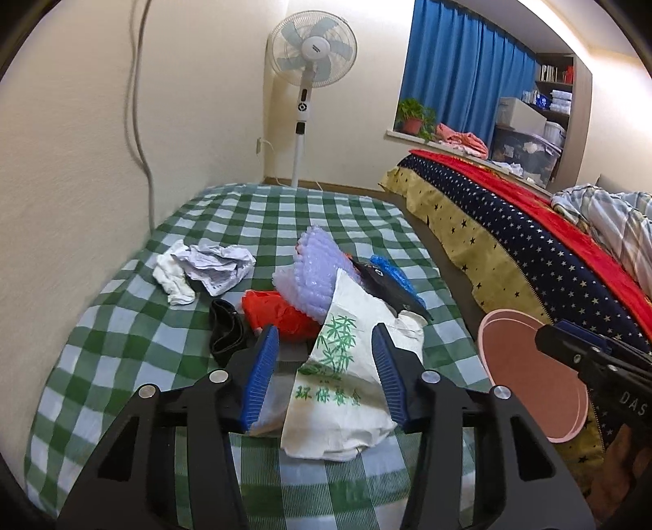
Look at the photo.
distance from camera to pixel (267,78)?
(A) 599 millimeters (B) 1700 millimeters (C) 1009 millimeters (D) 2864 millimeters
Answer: C
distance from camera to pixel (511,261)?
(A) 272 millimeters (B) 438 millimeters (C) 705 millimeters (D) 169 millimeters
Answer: B
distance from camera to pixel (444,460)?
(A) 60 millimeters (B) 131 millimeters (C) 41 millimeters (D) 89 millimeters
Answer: C
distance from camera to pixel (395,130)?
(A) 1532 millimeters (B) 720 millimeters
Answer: A
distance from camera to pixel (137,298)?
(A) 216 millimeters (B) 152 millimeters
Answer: A
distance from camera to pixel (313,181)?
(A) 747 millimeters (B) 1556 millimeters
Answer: B
